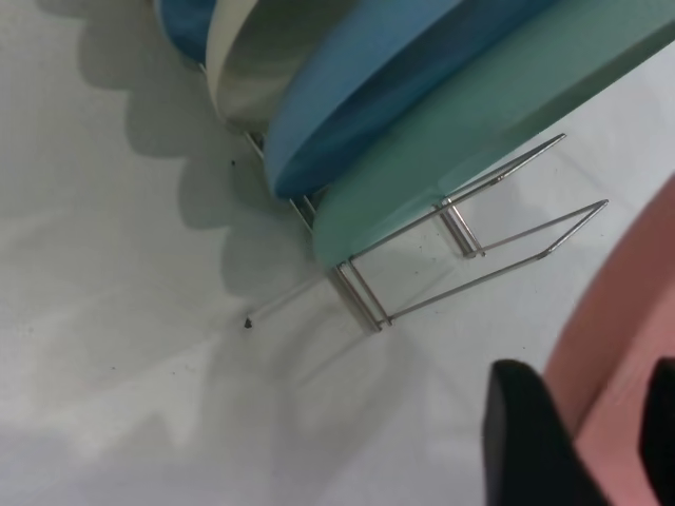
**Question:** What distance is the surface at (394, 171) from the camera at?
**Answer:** Estimated at 22.3 centimeters.

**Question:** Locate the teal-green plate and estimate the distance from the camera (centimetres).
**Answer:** (496, 116), 20.3 centimeters

